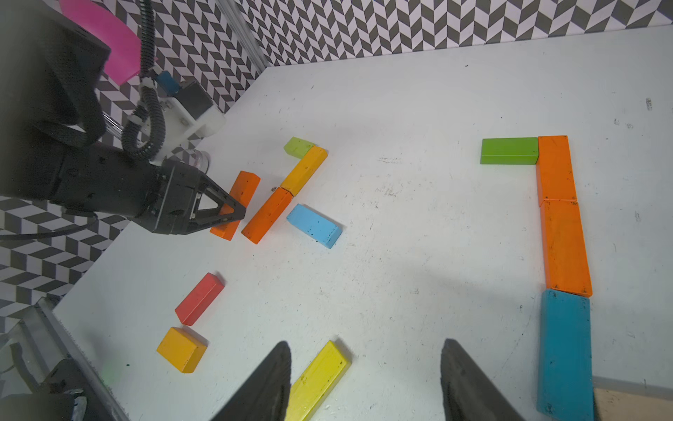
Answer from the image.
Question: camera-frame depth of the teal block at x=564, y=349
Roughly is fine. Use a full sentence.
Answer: Relative to the camera, the teal block at x=564, y=349 sits at a depth of 7 in.

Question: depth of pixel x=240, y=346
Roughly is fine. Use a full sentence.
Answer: Relative to the camera, pixel x=240, y=346 sits at a depth of 11 in.

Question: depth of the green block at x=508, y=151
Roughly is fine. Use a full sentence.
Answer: Relative to the camera, the green block at x=508, y=151 sits at a depth of 11 in.

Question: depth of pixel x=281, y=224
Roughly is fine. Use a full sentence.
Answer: Relative to the camera, pixel x=281, y=224 sits at a depth of 14 in.

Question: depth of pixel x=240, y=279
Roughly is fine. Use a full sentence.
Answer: Relative to the camera, pixel x=240, y=279 sits at a depth of 13 in.

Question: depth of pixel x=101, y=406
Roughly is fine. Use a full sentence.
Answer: Relative to the camera, pixel x=101, y=406 sits at a depth of 11 in.

